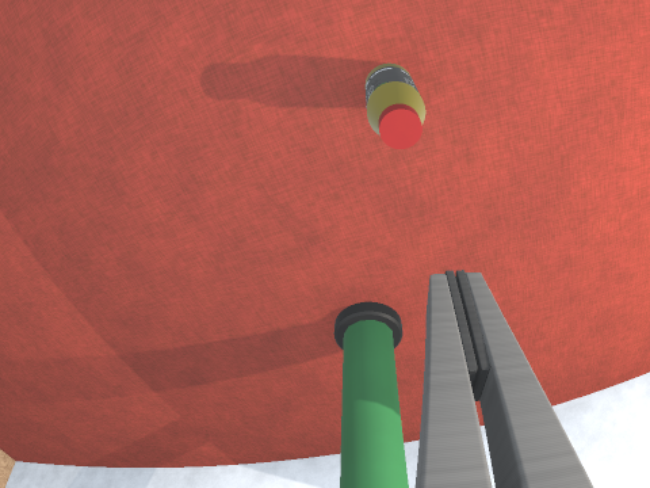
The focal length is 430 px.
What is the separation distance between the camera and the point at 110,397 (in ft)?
2.414

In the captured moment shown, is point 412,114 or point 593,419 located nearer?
point 412,114

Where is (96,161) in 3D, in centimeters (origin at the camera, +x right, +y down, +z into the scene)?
(-26.3, -9.3, 44.4)

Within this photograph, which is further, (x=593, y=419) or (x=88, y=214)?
(x=593, y=419)

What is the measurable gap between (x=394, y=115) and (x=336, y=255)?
24.4 centimetres

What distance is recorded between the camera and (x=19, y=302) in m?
0.600

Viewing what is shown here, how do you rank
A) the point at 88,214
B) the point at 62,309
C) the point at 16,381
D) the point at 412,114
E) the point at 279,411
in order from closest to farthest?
the point at 412,114 < the point at 88,214 < the point at 62,309 < the point at 279,411 < the point at 16,381

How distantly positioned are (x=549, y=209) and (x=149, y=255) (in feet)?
1.597

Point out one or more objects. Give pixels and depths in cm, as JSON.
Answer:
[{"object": "bottle", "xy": [394, 106], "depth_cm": 28.4}]

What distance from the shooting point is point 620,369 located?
0.616 m

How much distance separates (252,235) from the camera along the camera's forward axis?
1.609ft

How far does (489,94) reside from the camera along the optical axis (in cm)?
37.6

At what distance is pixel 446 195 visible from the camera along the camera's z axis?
1.461 ft

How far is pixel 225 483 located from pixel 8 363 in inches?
20.99

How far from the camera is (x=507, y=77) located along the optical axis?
365 mm

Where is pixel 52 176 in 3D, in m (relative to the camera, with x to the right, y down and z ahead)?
(-0.339, -0.082, 0.457)

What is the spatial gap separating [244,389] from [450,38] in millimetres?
587

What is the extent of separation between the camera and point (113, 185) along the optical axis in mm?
460
